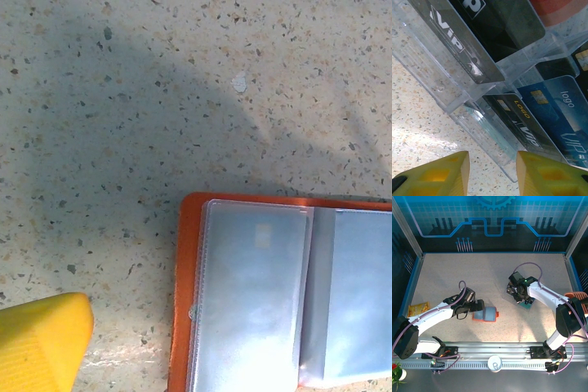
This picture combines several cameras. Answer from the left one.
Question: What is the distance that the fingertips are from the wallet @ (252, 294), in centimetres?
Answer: 5.4 centimetres.

